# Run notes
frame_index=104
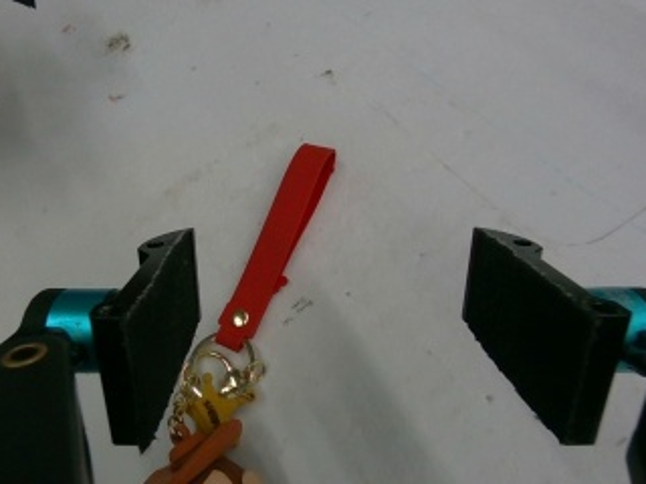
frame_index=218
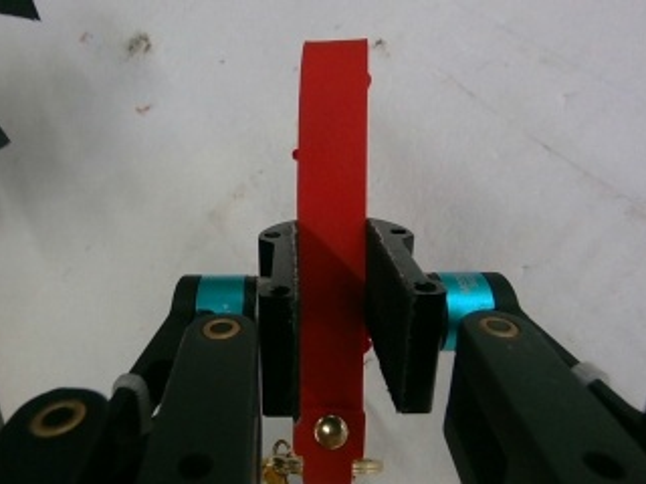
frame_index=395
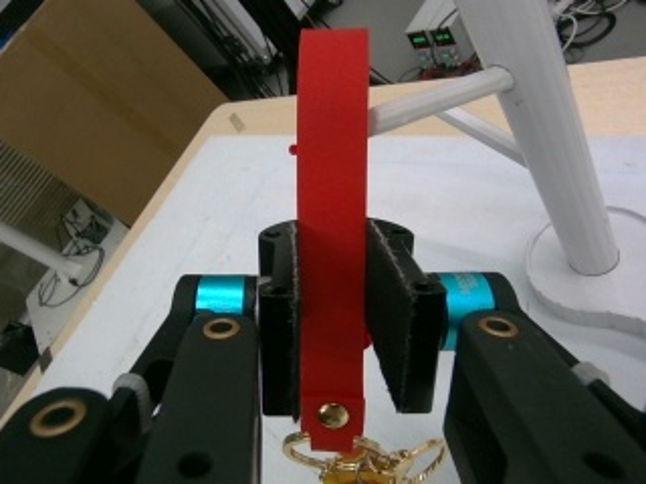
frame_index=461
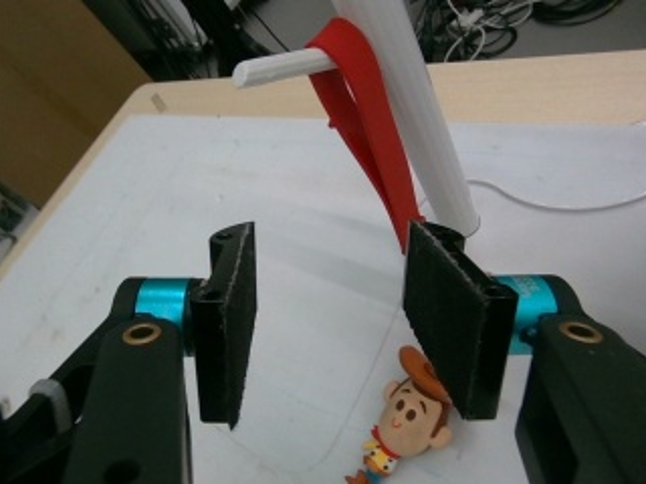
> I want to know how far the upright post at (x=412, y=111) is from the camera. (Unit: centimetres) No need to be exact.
Roughly 17cm.
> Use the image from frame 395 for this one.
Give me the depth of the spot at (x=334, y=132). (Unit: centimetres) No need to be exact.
Approximately 10cm.
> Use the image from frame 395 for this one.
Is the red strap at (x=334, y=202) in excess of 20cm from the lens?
No
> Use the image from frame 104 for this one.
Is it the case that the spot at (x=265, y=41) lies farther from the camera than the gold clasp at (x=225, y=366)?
Yes
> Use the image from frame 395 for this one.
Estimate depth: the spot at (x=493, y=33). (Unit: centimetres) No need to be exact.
About 12cm.
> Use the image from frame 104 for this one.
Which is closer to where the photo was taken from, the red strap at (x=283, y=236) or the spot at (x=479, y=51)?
The red strap at (x=283, y=236) is nearer the lens.
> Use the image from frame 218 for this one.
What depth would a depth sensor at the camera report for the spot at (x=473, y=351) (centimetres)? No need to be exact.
The camera is 7cm from the spot at (x=473, y=351).
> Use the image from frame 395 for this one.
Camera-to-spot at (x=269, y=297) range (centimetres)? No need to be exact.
Roughly 7cm from the viewpoint.
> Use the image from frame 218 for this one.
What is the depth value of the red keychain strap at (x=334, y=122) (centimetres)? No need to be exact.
Looks like 10cm.
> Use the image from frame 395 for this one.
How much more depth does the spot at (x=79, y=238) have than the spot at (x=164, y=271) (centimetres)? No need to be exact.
151cm more distance.
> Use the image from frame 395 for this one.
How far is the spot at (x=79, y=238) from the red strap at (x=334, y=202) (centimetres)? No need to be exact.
Around 220cm, point to point.
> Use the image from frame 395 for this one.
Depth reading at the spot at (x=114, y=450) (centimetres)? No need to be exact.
Depth: 5cm.
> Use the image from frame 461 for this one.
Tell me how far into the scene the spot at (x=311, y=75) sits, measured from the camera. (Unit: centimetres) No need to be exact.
Around 15cm.
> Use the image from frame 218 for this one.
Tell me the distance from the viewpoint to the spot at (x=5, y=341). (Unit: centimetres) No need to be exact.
Its depth is about 21cm.
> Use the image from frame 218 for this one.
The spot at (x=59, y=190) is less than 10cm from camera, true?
No
